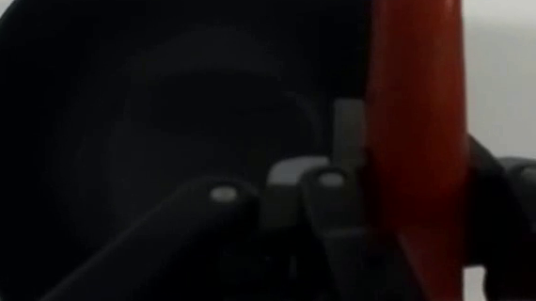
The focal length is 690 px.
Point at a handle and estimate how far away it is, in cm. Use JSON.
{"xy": [417, 71], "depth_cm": 13.7}
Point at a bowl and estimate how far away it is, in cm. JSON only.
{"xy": [55, 71], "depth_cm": 30.0}
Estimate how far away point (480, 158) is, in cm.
14.3
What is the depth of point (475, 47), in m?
0.355
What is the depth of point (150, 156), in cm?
32.7
